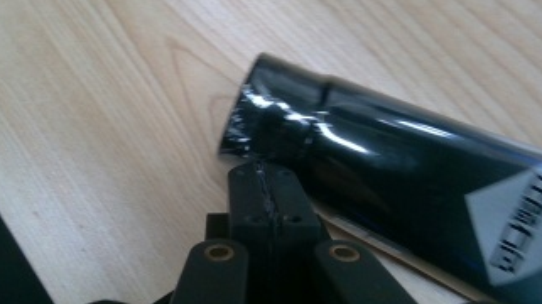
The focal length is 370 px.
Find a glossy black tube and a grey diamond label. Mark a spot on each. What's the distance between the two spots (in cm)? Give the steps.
Glossy black tube: at (468, 196), depth ~ 10.5 cm
Grey diamond label: at (519, 208), depth ~ 10.3 cm
Difference across the image ~ 1.4 cm
Depth difference = 10.5 - 10.3 = 0.2 cm
Distance = sqrt(difference across the image**2 + depth difference**2) = sqrt(1.4**2 + 0.2**2) = 1.4 cm
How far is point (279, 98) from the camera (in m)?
0.108
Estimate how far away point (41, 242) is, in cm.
14.8
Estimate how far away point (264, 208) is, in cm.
8.3
